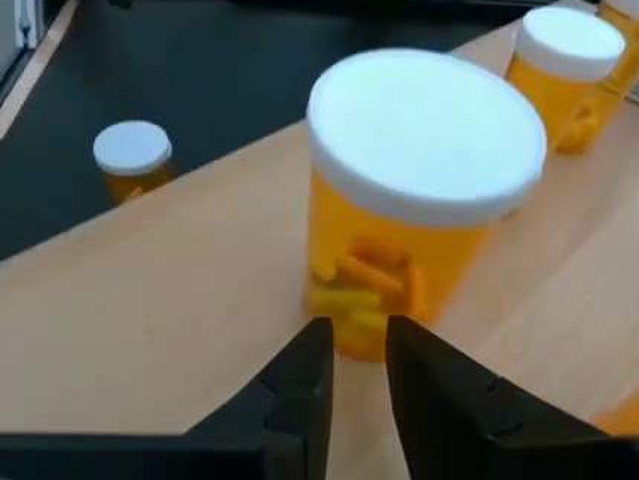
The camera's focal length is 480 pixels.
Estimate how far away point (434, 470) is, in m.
0.07
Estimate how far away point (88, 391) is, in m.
0.12
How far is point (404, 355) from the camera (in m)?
0.09
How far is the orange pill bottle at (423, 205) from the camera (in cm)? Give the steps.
Actual size ≈ 3.8 cm
Endpoints: (311, 203), (516, 207)
Size in the image = √((516 − 311)² + (207 − 203)²) = 205 px
Distance = focal length × actual size ÷ size in the image = 480 × 3.8 ÷ 205 = 8.9 cm
